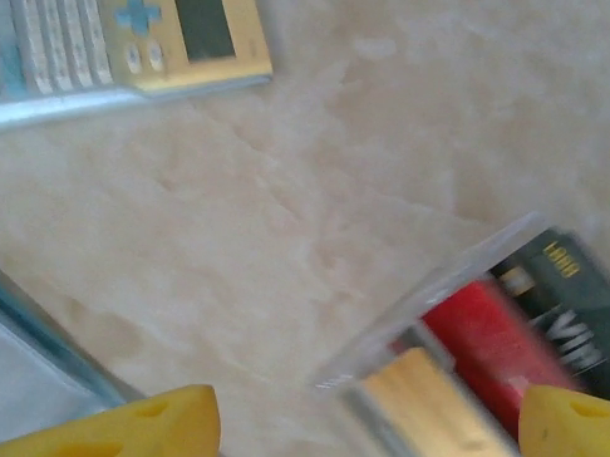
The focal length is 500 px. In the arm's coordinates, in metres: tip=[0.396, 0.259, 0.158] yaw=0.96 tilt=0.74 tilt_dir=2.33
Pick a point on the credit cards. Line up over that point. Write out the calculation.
Credit cards: pixel (500, 350)
Spot straight below the gripper: (312, 380)
Gap right in the picture ~ 0.070 m
Gap up in the picture ~ 0.013 m
Picture right, in the arm's axes = (cos(yaw), sin(yaw)) = (cos(0.96), sin(0.96)) = (0.574, 0.819)
Picture up, in the arm's axes = (-sin(yaw), cos(yaw)) = (-0.819, 0.574)
Move = gap right * picture right + gap up * picture up = 0.070 * (0.574, 0.819) + 0.013 * (-0.819, 0.574) = (0.030, 0.065) m
Goal = tip + move = (0.396, 0.259) + (0.030, 0.065) = (0.426, 0.324) m
Length of the move = sqrt(0.030**2 + 0.065**2) = 0.072 m
Lined up to begin with (within 0.02 m)? 0.072 >= 0.02, so no
